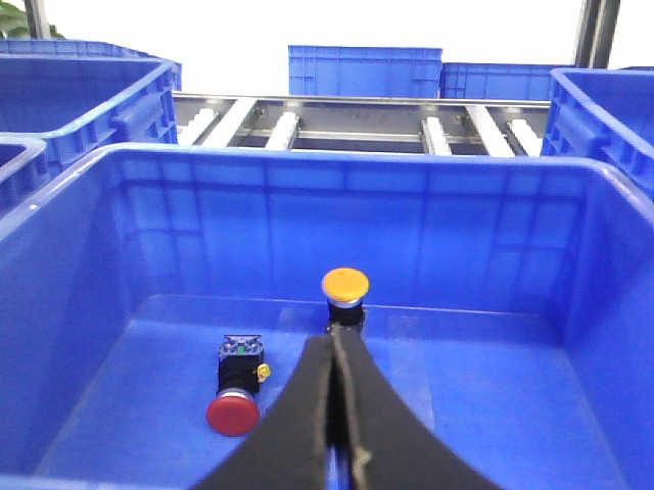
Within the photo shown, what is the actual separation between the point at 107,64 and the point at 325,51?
2.162ft

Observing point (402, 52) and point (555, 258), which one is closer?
point (555, 258)

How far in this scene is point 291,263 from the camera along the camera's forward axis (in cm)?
46.9

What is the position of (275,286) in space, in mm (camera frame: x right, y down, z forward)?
(-54, 50, 484)

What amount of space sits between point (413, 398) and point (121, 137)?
40.4 centimetres

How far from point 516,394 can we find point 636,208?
0.536ft

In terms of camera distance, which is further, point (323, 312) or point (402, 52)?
point (402, 52)

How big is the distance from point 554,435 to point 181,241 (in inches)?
13.63

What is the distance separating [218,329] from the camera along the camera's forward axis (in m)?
0.46

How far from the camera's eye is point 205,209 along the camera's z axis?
448 mm

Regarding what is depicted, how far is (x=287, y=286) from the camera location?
48.2 centimetres

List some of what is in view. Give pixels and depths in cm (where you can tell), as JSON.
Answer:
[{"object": "red button", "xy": [236, 409], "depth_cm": 35.0}, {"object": "yellow button", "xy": [346, 285], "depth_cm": 39.5}, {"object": "blue box", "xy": [358, 153]}]

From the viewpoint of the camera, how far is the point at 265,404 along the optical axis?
384mm

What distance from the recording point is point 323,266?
466mm

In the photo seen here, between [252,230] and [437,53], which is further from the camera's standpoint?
[437,53]

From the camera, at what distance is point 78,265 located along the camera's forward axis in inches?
15.09

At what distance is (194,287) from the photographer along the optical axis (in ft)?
1.61

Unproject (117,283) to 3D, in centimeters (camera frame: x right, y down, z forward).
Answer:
(-18.9, 4.3, 44.5)
